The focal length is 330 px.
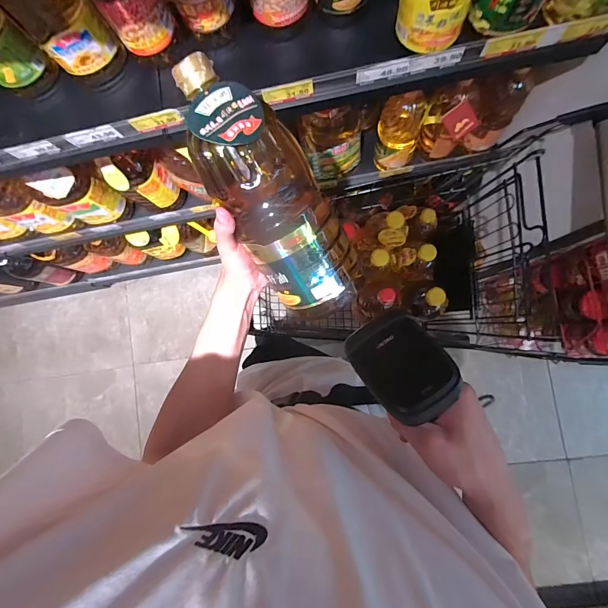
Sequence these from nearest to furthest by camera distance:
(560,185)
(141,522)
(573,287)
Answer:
(141,522)
(560,185)
(573,287)

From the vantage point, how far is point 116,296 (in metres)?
1.544

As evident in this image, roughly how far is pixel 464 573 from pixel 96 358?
66.53 inches

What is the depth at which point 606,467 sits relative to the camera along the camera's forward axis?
1226 mm

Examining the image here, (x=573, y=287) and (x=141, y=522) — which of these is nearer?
(x=141, y=522)

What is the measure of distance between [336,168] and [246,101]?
2.130 ft

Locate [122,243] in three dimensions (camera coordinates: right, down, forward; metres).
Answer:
(-0.653, -0.219, 1.201)

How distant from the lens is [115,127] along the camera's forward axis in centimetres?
61.3

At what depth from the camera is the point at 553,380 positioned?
4.199ft

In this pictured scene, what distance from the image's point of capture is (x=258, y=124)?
0.964ft

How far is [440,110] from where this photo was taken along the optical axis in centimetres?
79.9

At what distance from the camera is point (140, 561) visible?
0.170 metres

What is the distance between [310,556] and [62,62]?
82.2cm

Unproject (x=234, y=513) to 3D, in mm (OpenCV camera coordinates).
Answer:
(-43, 130, 207)

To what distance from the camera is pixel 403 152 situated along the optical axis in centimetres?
87.5

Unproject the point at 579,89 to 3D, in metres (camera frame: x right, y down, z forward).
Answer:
(0.530, -0.414, 0.642)

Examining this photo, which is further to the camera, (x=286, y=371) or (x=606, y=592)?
(x=606, y=592)

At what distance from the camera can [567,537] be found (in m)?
1.235

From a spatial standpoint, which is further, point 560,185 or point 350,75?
point 560,185

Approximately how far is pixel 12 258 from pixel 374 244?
3.964ft

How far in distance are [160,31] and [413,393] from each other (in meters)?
0.721

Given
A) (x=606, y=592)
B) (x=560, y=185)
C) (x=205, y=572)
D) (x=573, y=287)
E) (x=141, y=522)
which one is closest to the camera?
(x=205, y=572)

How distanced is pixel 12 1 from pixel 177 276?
3.526ft
